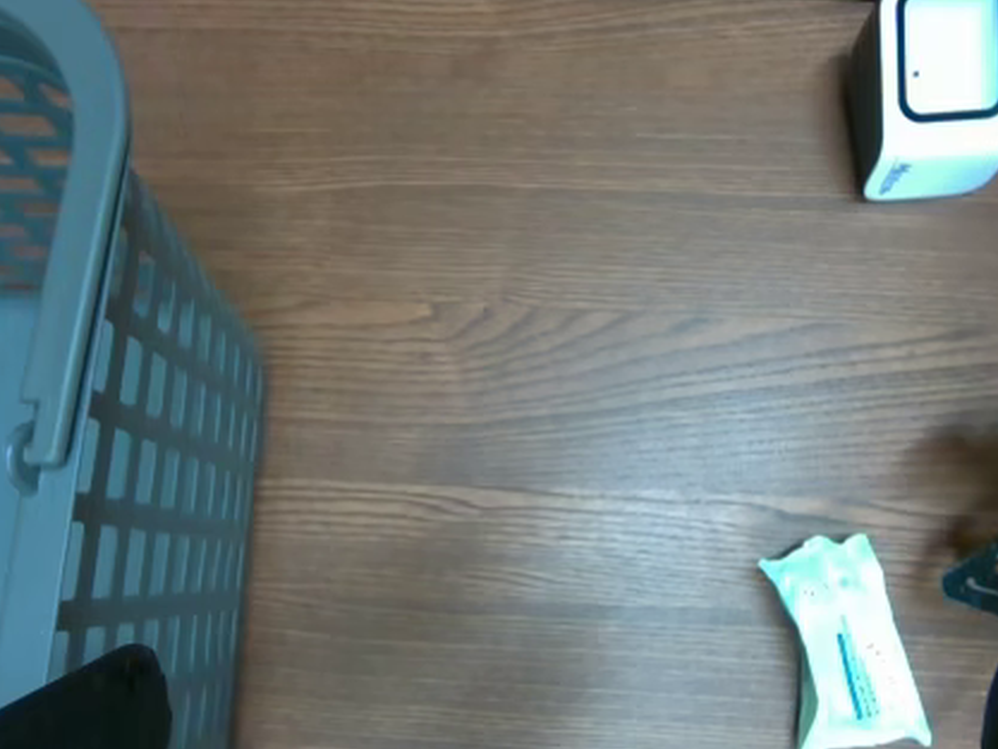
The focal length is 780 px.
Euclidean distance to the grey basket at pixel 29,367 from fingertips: 0.205 metres
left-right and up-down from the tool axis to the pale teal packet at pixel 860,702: right: 0.174 metres / down: 0.281 metres
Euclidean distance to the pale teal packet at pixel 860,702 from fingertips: 0.424 metres
